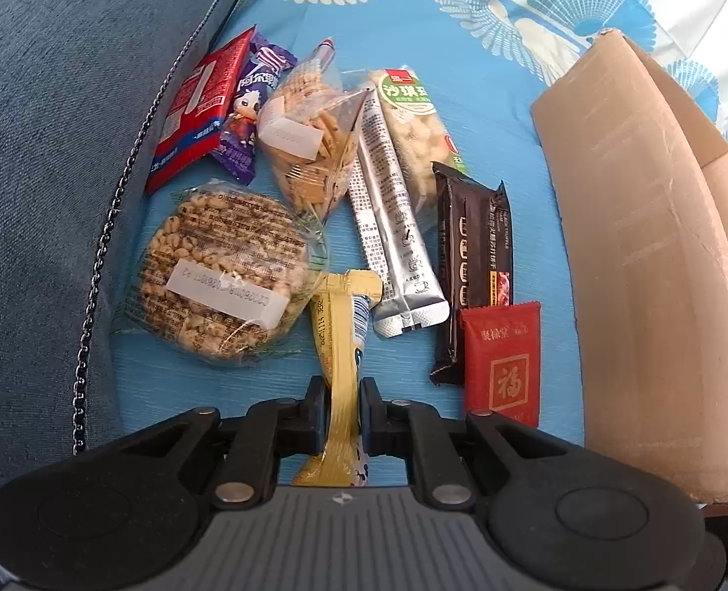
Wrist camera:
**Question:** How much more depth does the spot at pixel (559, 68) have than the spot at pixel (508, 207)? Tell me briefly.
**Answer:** Close to 16.5cm.

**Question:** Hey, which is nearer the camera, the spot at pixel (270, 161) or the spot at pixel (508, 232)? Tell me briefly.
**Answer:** Should be the spot at pixel (270, 161).

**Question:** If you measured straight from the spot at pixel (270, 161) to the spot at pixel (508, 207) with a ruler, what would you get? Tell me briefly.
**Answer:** 13.5cm

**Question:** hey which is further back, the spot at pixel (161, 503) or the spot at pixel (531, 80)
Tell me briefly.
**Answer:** The spot at pixel (531, 80) is the more distant one.

